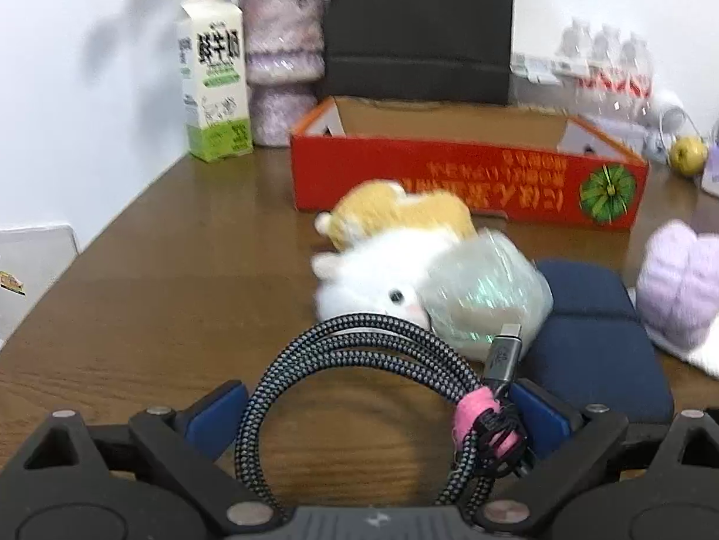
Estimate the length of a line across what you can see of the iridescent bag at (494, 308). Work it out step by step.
Real span ≈ 6.0 cm
Edge pixels: (440, 255), (529, 342)
Span in the image = √((529 - 440)² + (342 - 255)²) = 124 px
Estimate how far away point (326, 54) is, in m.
0.54
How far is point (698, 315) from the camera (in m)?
0.20
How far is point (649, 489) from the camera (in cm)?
5.7
